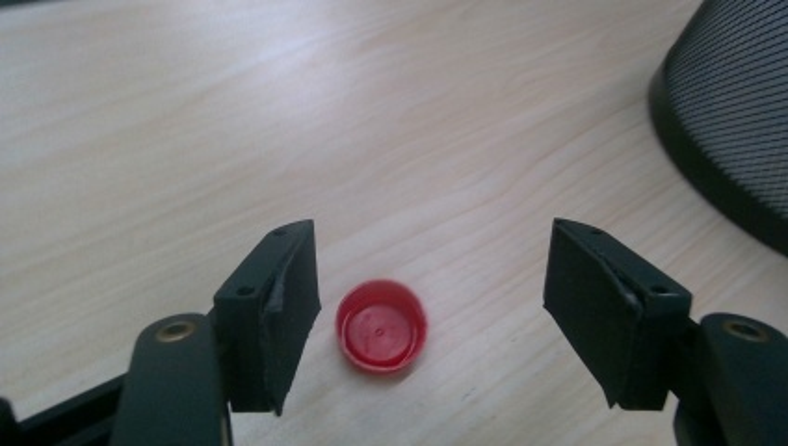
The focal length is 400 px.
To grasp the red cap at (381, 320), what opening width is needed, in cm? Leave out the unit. 3.2
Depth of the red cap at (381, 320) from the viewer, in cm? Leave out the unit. 15.0
